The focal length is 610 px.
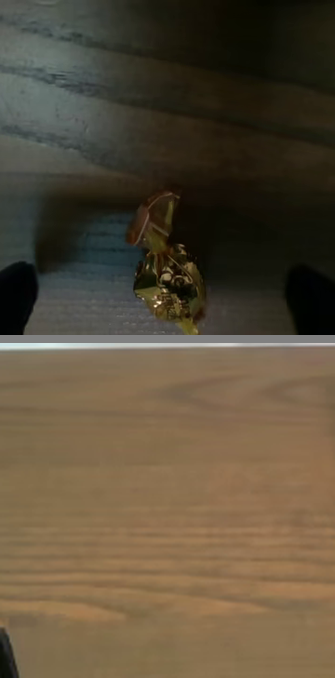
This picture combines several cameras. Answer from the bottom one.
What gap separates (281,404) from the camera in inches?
19.63

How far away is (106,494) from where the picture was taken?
0.422 metres

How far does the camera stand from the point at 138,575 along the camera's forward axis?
0.358 metres

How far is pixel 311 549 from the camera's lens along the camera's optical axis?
14.13 inches

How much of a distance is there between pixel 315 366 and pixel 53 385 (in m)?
0.235

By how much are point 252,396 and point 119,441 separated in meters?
0.123

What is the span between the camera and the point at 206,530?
383mm

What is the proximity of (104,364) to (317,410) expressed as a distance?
0.209m

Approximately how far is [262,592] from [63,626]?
10.4 centimetres

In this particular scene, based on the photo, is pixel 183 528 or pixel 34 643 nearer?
pixel 34 643

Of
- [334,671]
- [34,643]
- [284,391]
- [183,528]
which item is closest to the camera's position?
[334,671]

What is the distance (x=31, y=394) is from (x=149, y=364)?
10.8 cm

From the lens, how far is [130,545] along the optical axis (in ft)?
1.244

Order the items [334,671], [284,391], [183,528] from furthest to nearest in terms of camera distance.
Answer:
[284,391]
[183,528]
[334,671]

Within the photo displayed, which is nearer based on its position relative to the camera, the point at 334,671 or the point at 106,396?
the point at 334,671

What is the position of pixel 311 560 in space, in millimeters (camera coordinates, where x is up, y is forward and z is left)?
(-29, 352, -84)

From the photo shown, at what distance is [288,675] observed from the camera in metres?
0.293

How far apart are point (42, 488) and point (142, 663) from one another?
0.166 meters

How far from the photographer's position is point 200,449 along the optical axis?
1.492 feet

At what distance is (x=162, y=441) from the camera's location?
1.538 feet

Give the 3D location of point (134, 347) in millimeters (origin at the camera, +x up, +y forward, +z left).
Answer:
(160, 604, 31)

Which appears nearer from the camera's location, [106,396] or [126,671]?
[126,671]

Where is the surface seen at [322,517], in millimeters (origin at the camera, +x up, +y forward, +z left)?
(-5, 382, -99)
